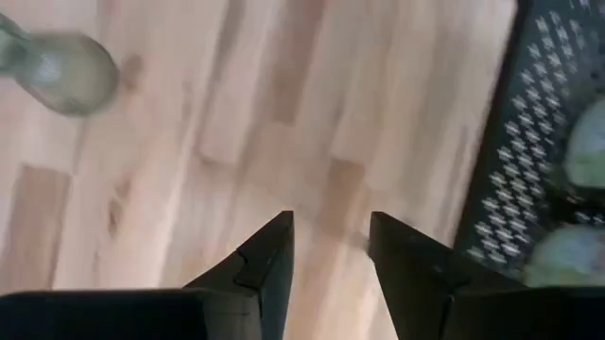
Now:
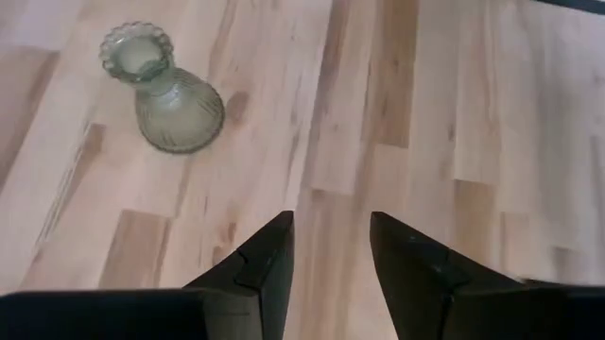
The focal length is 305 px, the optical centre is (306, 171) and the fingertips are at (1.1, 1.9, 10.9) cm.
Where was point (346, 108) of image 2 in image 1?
[240, 80]
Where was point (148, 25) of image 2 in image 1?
out of view
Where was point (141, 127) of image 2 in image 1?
[26, 89]
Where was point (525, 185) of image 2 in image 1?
[392, 167]
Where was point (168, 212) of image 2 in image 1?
[67, 170]
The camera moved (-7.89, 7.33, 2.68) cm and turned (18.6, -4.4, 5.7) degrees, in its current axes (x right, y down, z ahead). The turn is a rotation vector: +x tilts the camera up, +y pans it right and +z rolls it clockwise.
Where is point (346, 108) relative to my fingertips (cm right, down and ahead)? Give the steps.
In image 1: (240, 80)
Lens distortion: small
With the camera's turn undone = (240, 80) rotated by (-18.6, 4.4, -5.7) degrees = (263, 187)
Disparity in x = 263 - 346 = -83 px
Pixels from centre = 263 - 306 = -43 px
Depth = (focal length * move right - pixels from centre * move ahead) / disparity = (305 * (-7.89) - (-43) * 2.68) / (-83) = (-2406.45 - (-115.24)) / (-83) = -2291.21 / (-83) = 27.6 cm
Right of the camera = (x - centre x) * depth / focal length = (346 - 306) * 27.6 / 305 = 3.6 cm
Down from the camera = (y - centre y) * depth / focal length = (108 - 171) * 27.6 / 305 = -5.7 cm
Offset = (right, down, depth) - fingertips = (3.6, -5.7, 27.6) - (1.1, 1.9, 10.9) = (2.5, -7.6, 16.7) cm
Would closing now pinch that exact spot? no
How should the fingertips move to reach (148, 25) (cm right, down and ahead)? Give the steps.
In image 1: out of view, so can't triangulate
Estimated depth: about 17.6 cm
Right of the camera = (x - centre x) * depth / focal length = (148 - 306) * 17.6 / 305 = -9.1 cm
Down from the camera = (y - centre y) * depth / focal length = (25 - 171) * 17.6 / 305 = -8.4 cm
Offset = (right, down, depth) - fingertips = (-9.1, -8.4, 17.6) - (1.1, 1.9, 10.9) = (-10.2, -10.3, 6.7) cm
Would closing now pinch that exact spot? no
